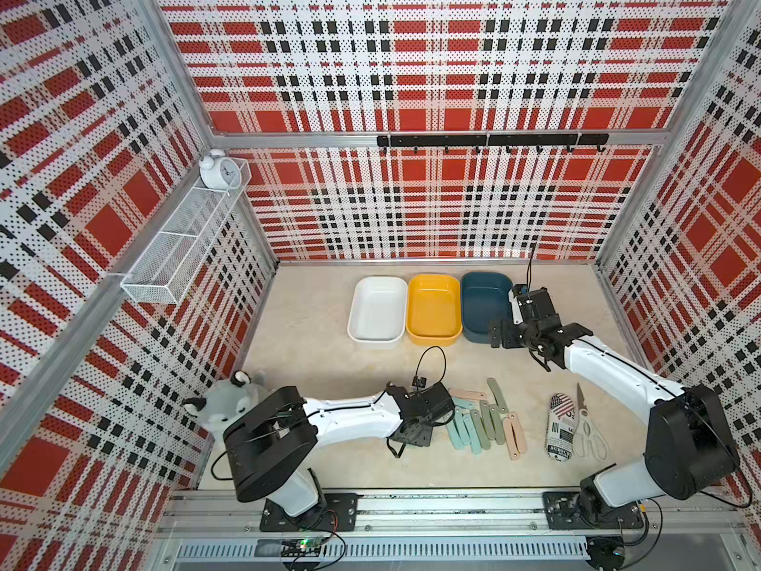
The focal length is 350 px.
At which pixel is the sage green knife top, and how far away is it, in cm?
(491, 382), 95.3 cm
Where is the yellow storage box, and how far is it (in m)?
(433, 316), 1.085 m
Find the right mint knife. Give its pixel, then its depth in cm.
(476, 448), 83.5 cm
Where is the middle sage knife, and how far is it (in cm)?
(485, 416), 88.1 cm
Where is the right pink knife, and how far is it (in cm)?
(516, 441), 84.0 cm
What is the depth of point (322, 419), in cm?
48.2
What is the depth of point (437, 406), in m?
0.68
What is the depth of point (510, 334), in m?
0.81
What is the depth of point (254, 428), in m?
0.46
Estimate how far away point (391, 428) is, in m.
0.58
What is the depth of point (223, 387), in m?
0.71
